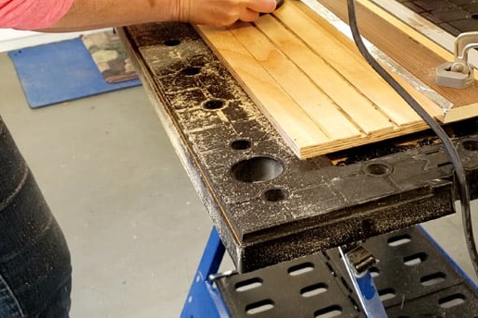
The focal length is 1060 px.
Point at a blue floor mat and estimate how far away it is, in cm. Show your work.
Pixel: (60, 73)
Endpoints: (16, 67), (139, 82)
Span in pixels = √((139 − 16)² + (82 − 67)²) = 124 px
Physical span ≈ 39.1 cm
Distance from the camera = focal length × physical span / span in pixels = 1060 × 39.1 / 124 = 334.2 cm
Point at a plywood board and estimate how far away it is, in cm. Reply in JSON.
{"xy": [336, 76], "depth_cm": 143.4}
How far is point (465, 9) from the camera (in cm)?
166.8
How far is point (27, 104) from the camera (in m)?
3.112
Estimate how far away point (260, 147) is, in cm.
130.3
